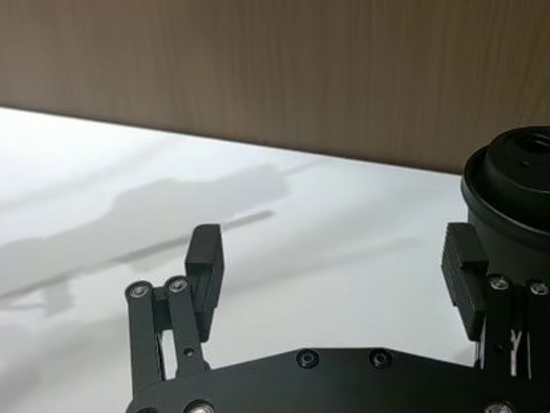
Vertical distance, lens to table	0.241 m.
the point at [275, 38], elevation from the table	0.101 m.
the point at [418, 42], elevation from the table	0.109 m.
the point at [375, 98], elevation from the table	0.060 m.
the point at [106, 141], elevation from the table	0.000 m.
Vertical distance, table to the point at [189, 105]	0.031 m.
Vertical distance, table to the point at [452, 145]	0.029 m.
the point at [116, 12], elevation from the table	0.111 m.
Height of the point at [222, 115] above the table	0.026 m.
